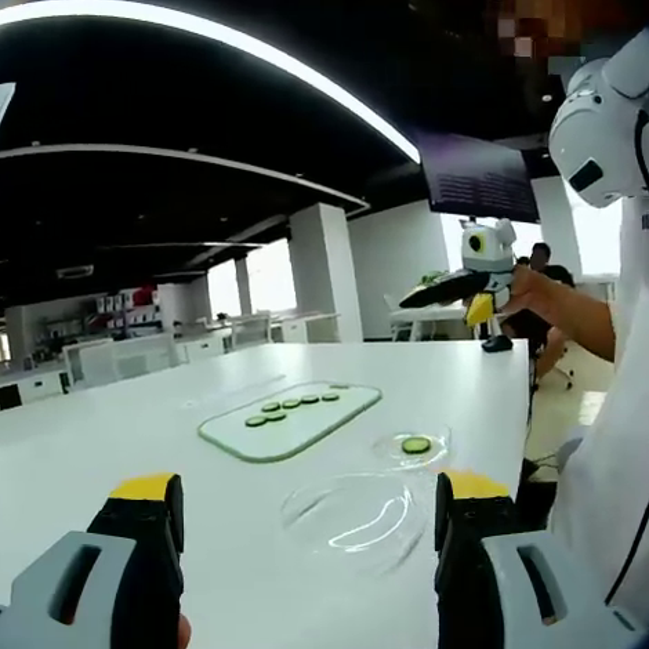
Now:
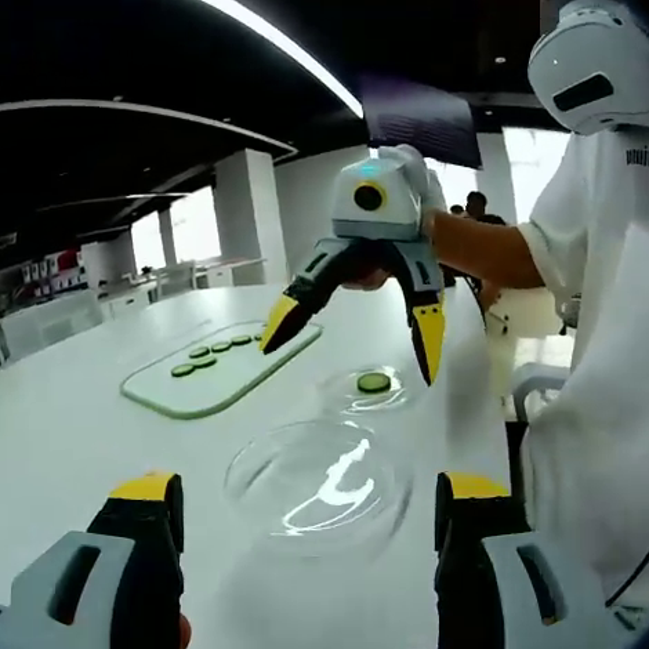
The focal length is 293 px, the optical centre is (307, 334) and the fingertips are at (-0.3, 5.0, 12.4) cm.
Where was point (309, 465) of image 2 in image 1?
[352, 508]
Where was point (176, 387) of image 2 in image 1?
[248, 435]
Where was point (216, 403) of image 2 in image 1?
[282, 453]
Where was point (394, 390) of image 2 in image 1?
[433, 451]
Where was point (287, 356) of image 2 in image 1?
[348, 417]
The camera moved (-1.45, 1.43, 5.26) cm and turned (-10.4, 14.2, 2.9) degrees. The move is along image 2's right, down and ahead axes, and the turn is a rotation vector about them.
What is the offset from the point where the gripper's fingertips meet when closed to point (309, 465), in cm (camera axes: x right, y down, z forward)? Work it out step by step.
In image 1: (352, 508)
Lens distortion: too large to triangulate
Estimated depth ≈ 18.8 cm
Right of the camera ≈ 0.2 cm
Down from the camera ≈ 9.1 cm
From the fingertips = (right, down, depth) - fingertips = (0.2, 9.1, 18.8) - (-0.3, 5.0, 12.4) = (0.5, 4.1, 6.4) cm
Is that point where the fingertips would close? no
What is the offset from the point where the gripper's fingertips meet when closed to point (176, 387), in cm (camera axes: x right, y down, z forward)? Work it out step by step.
In image 1: (248, 435)
Lens distortion: small
Corrected for the turn = (248, 435) rotated by (10.4, -14.2, -2.9) degrees = (176, 389)
Shift in y = 389 - 387 = 2 px, too small to triangulate
Estimated depth ≈ 31.9 cm
Right of the camera ≈ -15.6 cm
Down from the camera ≈ 6.3 cm
From the fingertips = (right, down, depth) - fingertips = (-15.6, 6.3, 31.9) - (-0.3, 5.0, 12.4) = (-15.3, 1.3, 19.5) cm
Is that point where the fingertips would close? no
